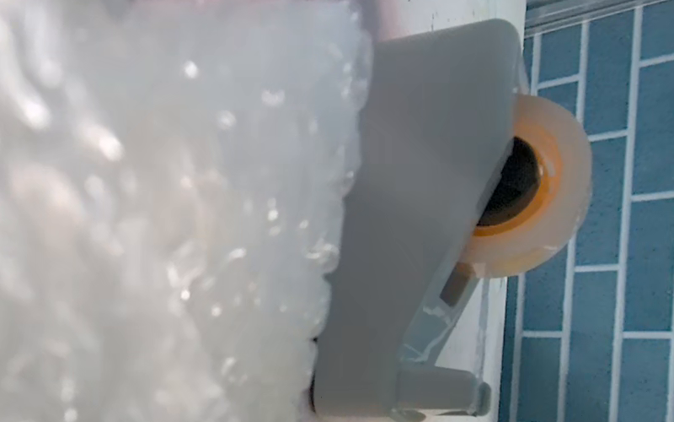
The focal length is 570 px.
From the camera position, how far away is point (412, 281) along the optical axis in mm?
186

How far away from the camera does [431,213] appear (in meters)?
0.190

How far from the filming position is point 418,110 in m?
0.199

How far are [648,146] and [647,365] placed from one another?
0.659ft

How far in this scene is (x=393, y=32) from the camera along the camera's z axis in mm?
252

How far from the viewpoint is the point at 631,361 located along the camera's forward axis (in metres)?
0.673

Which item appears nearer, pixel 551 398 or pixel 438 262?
pixel 438 262

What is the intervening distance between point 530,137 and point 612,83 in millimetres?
575

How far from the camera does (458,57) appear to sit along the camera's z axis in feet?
0.658

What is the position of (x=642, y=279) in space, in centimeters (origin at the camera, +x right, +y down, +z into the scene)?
(28.3, 7.4, 68.7)

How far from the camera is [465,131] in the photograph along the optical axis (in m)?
0.194

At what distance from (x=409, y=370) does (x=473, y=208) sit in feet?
0.156

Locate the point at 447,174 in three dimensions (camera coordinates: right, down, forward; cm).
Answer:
(2.9, -0.8, 19.2)

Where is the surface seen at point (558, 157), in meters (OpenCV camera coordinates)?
(0.060, -0.012, 0.202)

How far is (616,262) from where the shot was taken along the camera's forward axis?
0.697 meters

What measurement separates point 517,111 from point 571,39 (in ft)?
1.945

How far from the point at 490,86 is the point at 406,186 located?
0.109ft

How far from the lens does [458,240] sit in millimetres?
188

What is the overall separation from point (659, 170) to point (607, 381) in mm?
198
